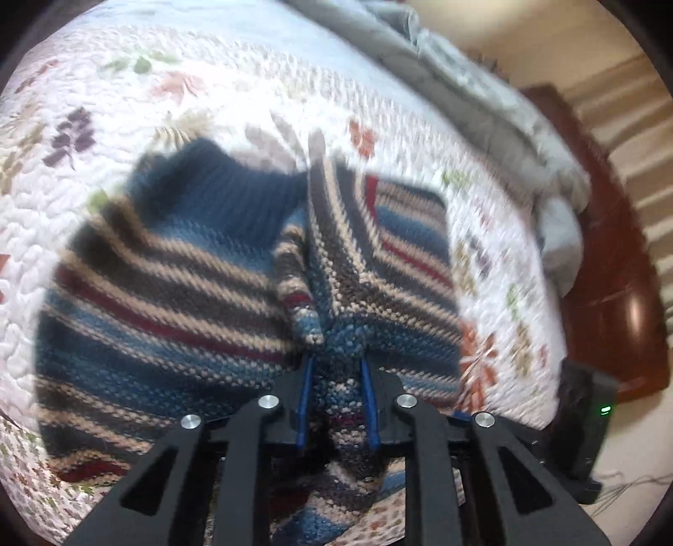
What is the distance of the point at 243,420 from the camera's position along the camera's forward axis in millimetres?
66

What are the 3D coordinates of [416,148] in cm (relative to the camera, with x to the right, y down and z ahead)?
(15.3, -26.3, 42.7)

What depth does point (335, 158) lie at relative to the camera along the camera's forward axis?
29.0cm

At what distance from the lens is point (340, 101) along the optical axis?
0.360m

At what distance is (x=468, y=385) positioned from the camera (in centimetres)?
29.9

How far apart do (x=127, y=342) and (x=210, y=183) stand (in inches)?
4.82

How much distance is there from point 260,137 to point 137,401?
26.5 cm

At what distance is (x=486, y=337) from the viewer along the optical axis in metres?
0.343

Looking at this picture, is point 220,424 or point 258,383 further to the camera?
point 258,383

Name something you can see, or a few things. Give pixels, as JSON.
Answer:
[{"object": "green light", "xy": [605, 410]}]

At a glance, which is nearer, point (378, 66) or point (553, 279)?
point (378, 66)

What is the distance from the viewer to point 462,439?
0.062 metres

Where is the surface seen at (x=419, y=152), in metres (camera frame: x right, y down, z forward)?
(0.158, -0.252, 0.425)

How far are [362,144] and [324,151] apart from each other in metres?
0.088

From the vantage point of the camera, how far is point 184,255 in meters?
0.133

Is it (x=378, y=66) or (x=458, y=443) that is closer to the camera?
(x=458, y=443)

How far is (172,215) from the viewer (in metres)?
0.138

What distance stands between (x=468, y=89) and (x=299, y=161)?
2.168ft
